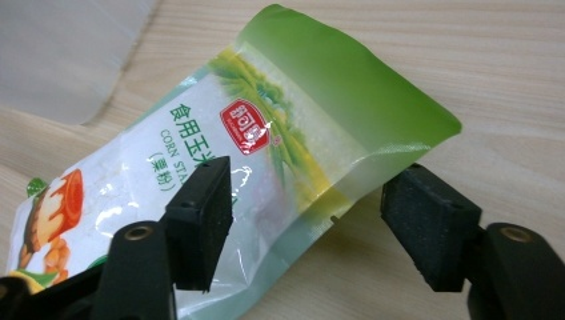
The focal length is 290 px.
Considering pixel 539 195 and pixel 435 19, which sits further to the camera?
pixel 435 19

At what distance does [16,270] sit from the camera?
125 millimetres

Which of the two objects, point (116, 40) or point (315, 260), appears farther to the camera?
point (116, 40)

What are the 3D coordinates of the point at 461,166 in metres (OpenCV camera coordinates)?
(0.087, 0.003, 0.138)

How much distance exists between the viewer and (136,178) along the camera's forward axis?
140mm

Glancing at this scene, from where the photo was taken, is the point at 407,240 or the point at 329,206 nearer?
the point at 407,240

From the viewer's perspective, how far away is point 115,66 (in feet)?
0.72

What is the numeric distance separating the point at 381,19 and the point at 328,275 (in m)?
0.15

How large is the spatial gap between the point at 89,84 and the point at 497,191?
0.847 feet

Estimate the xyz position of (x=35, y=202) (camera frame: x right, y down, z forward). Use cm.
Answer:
(-12.8, 2.2, 15.0)

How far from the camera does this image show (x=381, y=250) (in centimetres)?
13.8

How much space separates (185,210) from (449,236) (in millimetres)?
64

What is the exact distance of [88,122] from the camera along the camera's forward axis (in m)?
0.23

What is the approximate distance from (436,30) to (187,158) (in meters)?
0.15

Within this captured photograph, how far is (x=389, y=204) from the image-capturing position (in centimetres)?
9.6

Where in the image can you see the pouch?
(260, 172)

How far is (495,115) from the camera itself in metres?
0.14

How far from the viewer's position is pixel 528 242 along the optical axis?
0.06 metres
